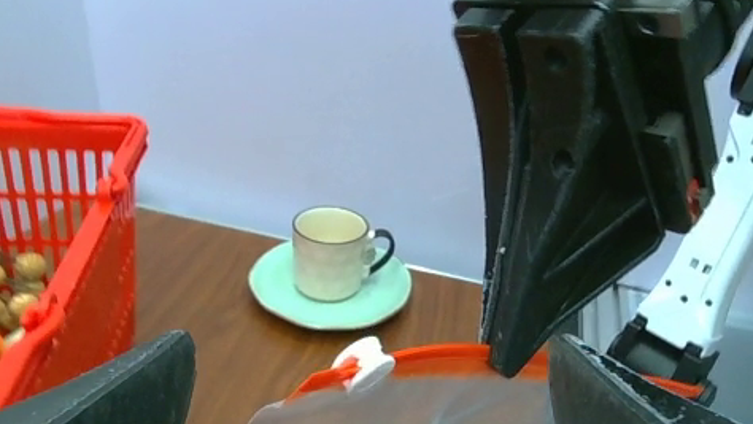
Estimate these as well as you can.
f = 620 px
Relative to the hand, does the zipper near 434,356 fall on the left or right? Right.
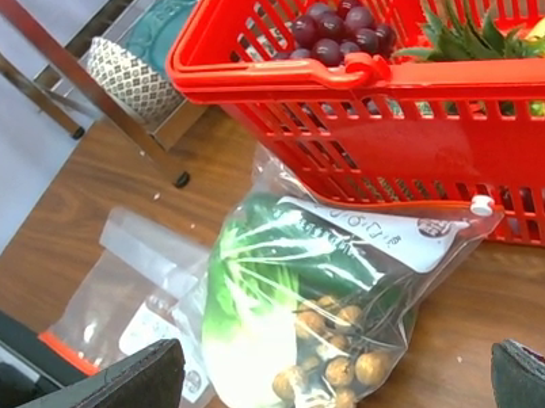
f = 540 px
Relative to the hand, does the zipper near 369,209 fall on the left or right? Right.
